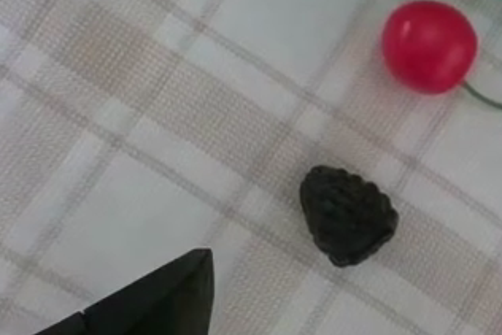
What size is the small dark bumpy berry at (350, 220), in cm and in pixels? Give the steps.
Actual span: about 2.7 cm
Edge pixels: (306, 176), (378, 248)
Span in pixels = sqrt((378 - 306)^2 + (248 - 176)^2) = 102 px
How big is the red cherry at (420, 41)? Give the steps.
Actual span: about 2.4 cm
Edge pixels: (387, 25), (469, 66)
Span in pixels = sqrt((469 - 387)^2 + (66 - 25)^2) = 92 px
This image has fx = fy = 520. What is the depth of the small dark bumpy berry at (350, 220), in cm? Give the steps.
Distance = focal length * actual span / span in pixels = 520 * 2.7 / 102 = 13.8 cm
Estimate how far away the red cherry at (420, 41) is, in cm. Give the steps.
Distance = focal length * actual span / span in pixels = 520 * 2.4 / 92 = 13.6 cm
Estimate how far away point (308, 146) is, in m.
0.146
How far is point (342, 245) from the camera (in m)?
0.130
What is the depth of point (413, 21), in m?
0.133
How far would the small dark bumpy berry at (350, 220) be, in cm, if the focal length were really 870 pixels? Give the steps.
Distance = focal length * actual span / span in pixels = 870 * 2.7 / 102 = 23.0 cm
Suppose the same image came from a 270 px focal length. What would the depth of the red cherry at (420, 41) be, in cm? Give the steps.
Distance = focal length * actual span / span in pixels = 270 * 2.4 / 92 = 7.0 cm
